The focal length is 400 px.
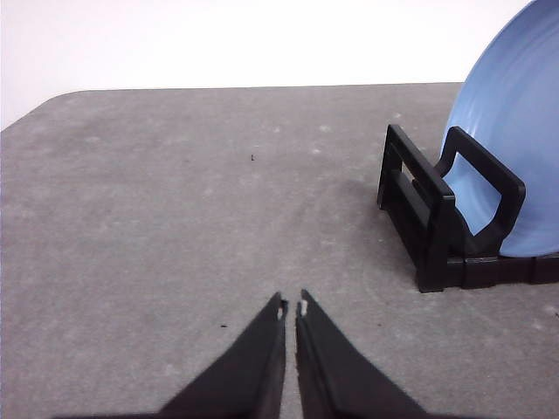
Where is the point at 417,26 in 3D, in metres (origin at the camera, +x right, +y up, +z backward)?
(0.207, 0.298, -0.651)

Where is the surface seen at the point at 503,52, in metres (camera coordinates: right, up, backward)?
(0.179, 0.132, -0.336)

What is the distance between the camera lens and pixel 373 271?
0.982ft

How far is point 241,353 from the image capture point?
0.087m

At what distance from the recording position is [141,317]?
0.864 ft

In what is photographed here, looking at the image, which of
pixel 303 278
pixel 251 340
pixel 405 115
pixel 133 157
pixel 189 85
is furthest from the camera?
pixel 189 85

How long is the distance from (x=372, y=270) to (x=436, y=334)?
67mm

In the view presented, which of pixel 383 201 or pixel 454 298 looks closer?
pixel 454 298

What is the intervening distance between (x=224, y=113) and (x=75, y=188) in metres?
0.251

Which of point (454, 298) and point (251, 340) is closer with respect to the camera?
point (251, 340)

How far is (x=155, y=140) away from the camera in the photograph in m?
0.512

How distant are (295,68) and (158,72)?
235 mm

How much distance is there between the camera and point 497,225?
10.61 inches

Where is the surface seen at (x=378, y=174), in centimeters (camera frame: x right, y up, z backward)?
(9.5, 3.8, -42.8)

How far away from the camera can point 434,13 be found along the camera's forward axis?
64.0 cm

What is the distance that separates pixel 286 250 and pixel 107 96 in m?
0.522

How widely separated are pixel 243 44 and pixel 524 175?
503 mm

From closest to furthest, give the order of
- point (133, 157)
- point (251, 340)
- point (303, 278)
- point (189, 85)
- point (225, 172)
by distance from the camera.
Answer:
1. point (251, 340)
2. point (303, 278)
3. point (225, 172)
4. point (133, 157)
5. point (189, 85)

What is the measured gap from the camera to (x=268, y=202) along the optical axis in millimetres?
381

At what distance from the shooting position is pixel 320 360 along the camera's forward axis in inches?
3.34

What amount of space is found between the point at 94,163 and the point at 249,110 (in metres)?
0.242

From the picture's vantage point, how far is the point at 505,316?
262 mm

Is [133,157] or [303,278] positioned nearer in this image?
[303,278]
